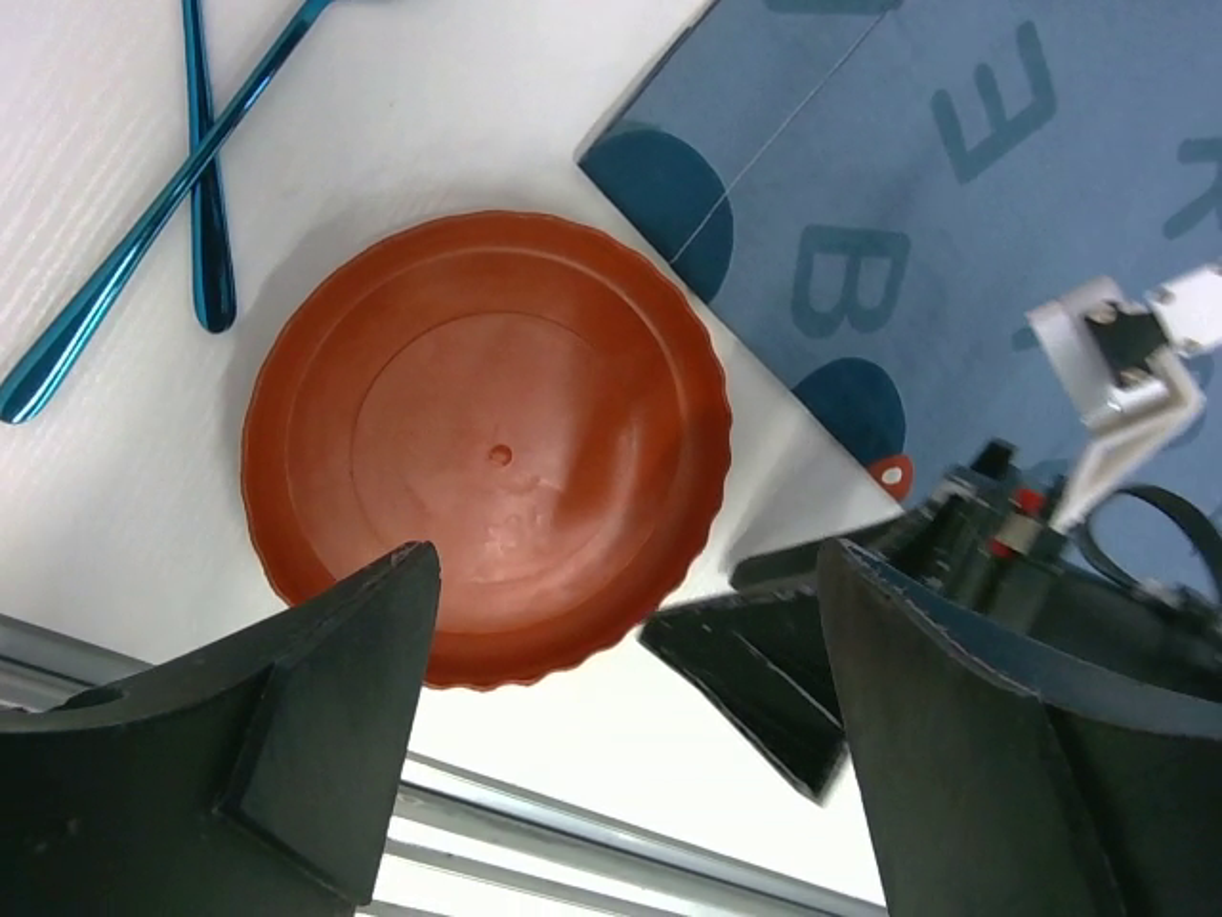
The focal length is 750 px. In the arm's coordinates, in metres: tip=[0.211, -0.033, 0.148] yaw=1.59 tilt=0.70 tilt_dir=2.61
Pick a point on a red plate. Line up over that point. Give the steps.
Red plate: at (499, 390)
Where the gripper would land: (480, 414)
Error right in the image ≈ 0.007 m
Error up in the image ≈ 0.008 m
Image right, in the arm's axes = (cos(yaw), sin(yaw)) = (cos(1.59), sin(1.59)) = (-0.019, 1.000)
Image up, in the arm's axes = (-sin(yaw), cos(yaw)) = (-1.000, -0.019)
Move = error right * image right + error up * image up = 0.007 * (-0.019, 1.000) + 0.008 * (-1.000, -0.019) = (-0.008, 0.007) m
Target = tip + move = (0.211, -0.033) + (-0.008, 0.007) = (0.203, -0.026) m
Distance to move = sqrt((-0.008)^2 + 0.007^2) = 0.011 m
Lined up before moving (within 0.02 m)? 0.011 < 0.02, so yes
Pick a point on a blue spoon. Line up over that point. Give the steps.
Blue spoon: at (41, 371)
Where the gripper would land: (480, 414)
Error right in the image ≈ -0.129 m
Error up in the image ≈ 0.025 m
Image right, in the arm's axes = (cos(yaw), sin(yaw)) = (cos(1.59), sin(1.59)) = (-0.019, 1.000)
Image up, in the arm's axes = (-sin(yaw), cos(yaw)) = (-1.000, -0.019)
Move = error right * image right + error up * image up = -0.129 * (-0.019, 1.000) + 0.025 * (-1.000, -0.019) = (-0.023, -0.129) m
Target = tip + move = (0.211, -0.033) + (-0.023, -0.129) = (0.188, -0.162) m
Distance to move = sqrt((-0.023)^2 + (-0.129)^2) = 0.131 m
Lined up before moving (within 0.02 m)? 0.131 >= 0.02, so no
